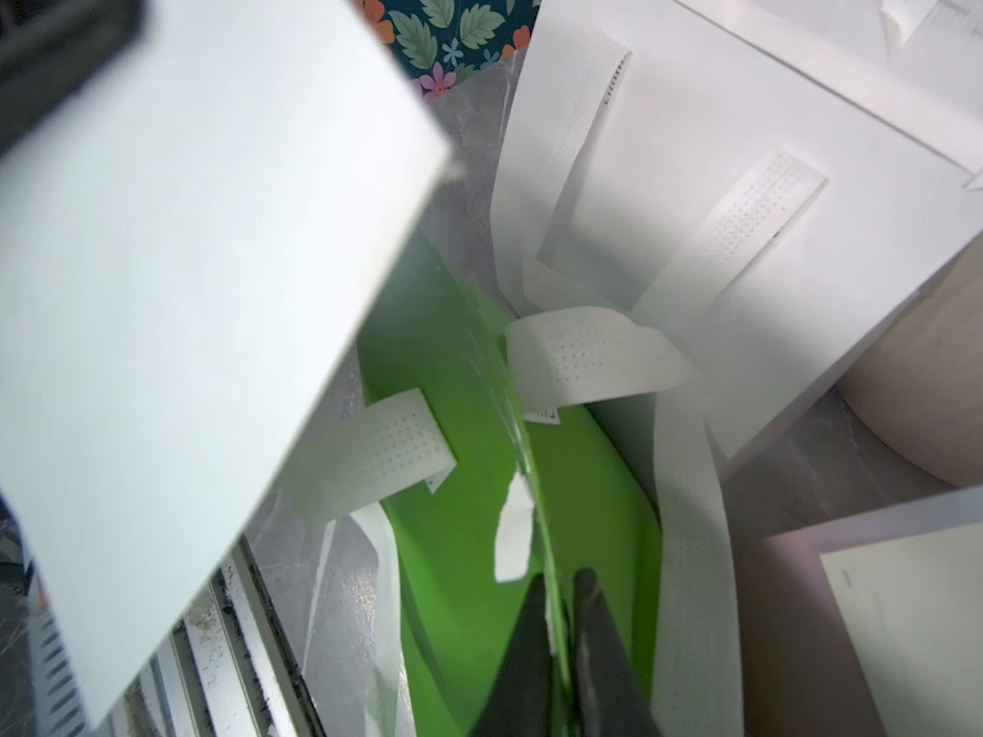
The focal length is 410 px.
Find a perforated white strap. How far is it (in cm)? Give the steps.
Pixel: (773, 193)
Edge pixels: (703, 222), (747, 264)
Apparent size = √((747 − 703)² + (264 − 222)²) = 61 px
Real size ≈ 2.4 cm
Distance = focal length × real size / apparent size = 410 × 2.4 / 61 = 16.1 cm
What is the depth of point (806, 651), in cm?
14.9
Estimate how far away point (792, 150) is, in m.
0.149
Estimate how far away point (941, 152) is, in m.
0.120
